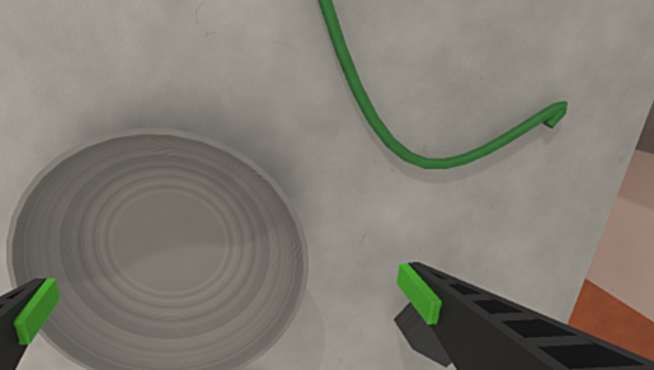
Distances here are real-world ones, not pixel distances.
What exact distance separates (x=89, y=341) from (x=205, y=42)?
19.5 centimetres

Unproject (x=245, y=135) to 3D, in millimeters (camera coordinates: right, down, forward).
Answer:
(-51, -30, 245)

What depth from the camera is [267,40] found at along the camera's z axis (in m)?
0.23

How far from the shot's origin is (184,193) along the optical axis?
242 mm

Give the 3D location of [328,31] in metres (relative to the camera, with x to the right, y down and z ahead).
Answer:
(-0.003, -0.083, 0.237)

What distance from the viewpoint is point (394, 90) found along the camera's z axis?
26.1 cm

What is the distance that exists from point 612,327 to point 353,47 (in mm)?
1537

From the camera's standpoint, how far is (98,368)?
0.22 meters

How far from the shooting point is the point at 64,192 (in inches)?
7.94

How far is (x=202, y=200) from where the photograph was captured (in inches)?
9.69

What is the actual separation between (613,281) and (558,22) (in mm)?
424

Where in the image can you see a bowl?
(160,256)

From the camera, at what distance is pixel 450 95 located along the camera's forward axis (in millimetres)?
272

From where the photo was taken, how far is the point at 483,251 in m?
0.32
